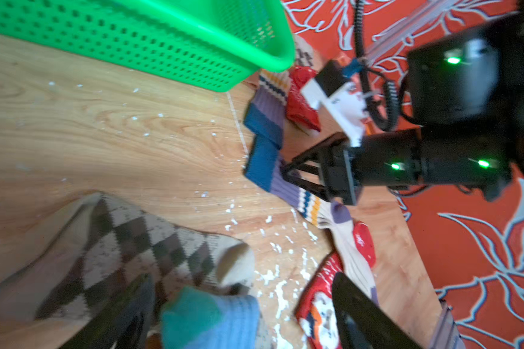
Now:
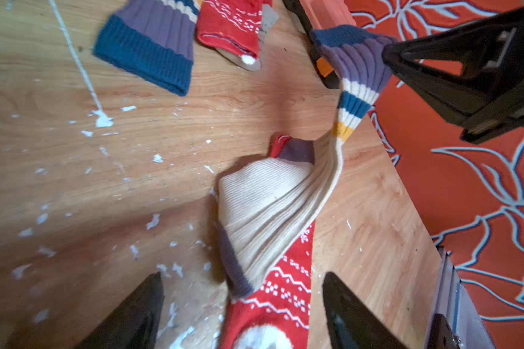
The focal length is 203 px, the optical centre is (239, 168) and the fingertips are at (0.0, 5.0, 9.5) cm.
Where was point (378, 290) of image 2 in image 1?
[386, 309]
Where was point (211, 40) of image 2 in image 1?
[295, 118]
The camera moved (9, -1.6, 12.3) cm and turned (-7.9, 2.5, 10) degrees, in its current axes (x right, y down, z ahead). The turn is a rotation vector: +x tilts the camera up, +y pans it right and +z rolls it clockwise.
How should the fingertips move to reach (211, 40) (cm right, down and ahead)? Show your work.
Same point in image 1: (295, 118)
Lens distortion: small
With the camera's turn undone = (295, 118) rotated by (7.9, -2.5, -10) degrees = (276, 79)
Shift in x = 276 - 211 = 65 px
Pixels from centre = 276 - 239 = 37 px
Depth = (focal length × move right - pixels from centre × move ahead) / shift = (203 × 9 - 37 × 12.3) / 65 = (1827 - 455.1) / 65 = 1371.9 / 65 = 21.1 cm
Right of the camera ≈ -2.9 cm
Down from the camera ≈ -12.5 cm
From the fingertips = (right, down, depth) - fingertips = (-2.9, -12.5, 21.1) - (0.0, 5.0, 9.5) = (-2.9, -17.5, 11.6) cm
Would closing now pinch that exact spot? no
